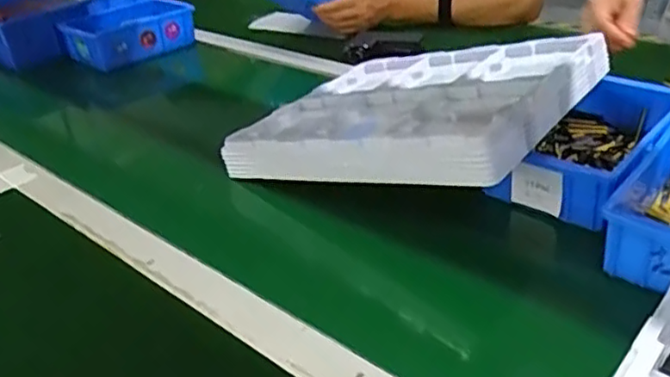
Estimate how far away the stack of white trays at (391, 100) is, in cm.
65.7
